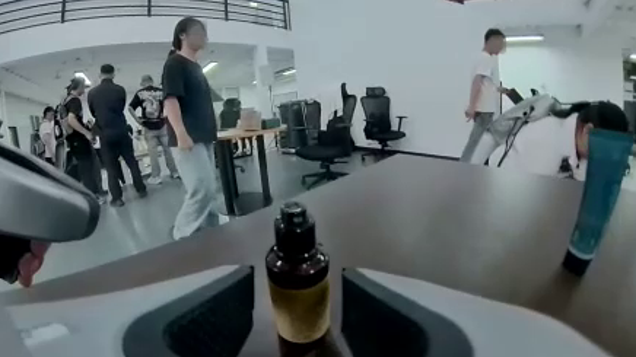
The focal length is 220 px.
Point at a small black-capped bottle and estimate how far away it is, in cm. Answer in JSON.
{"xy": [296, 263], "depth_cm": 9.6}
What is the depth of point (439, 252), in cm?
15.8
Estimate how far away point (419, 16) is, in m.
2.611
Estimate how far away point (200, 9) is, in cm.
347.2
